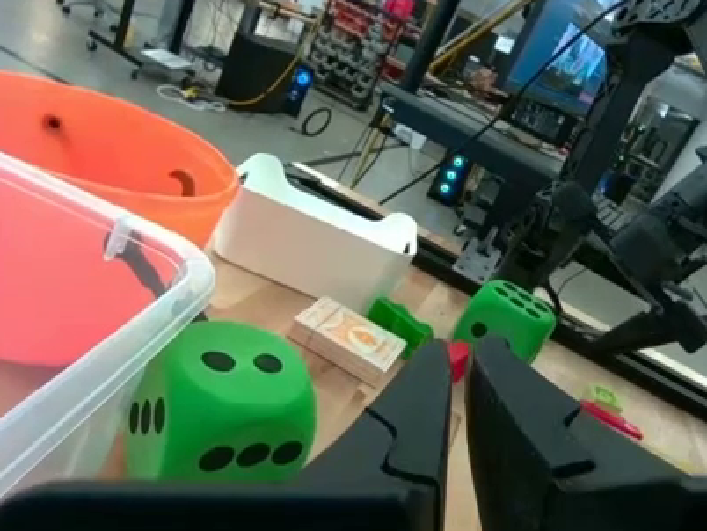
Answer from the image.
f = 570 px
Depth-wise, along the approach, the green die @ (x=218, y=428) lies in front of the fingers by 5.0 inches.
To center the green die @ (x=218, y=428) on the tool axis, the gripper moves 3.8 inches left and 4.3 inches down.
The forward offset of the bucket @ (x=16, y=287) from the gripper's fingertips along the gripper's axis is 6.4 inches.
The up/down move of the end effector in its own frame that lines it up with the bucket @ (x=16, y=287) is 2.1 inches down.
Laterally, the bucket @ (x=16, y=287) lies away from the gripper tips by 8.0 inches left.
